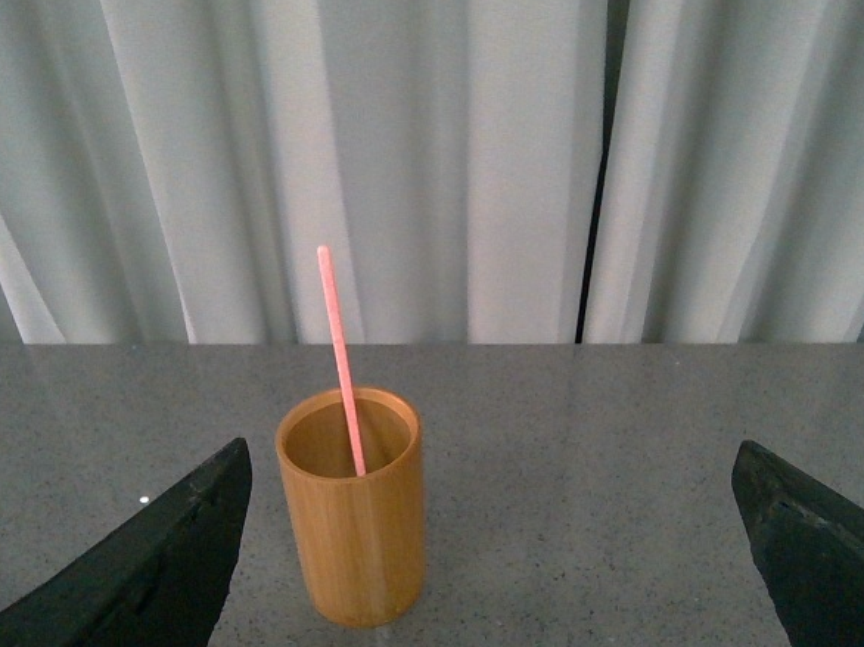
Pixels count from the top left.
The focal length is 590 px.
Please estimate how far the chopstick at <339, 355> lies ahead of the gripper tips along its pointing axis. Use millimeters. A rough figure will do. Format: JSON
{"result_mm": 222}
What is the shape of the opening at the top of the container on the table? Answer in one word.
Round
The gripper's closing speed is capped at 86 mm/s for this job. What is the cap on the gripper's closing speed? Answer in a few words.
86 mm/s
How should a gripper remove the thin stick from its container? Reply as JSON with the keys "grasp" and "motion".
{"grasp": "pinch gently near the upper end", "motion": "lift straight up along its length until it clears the rim"}
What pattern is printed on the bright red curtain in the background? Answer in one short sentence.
The curtain is not red but plain pale grey, with no printed pattern.
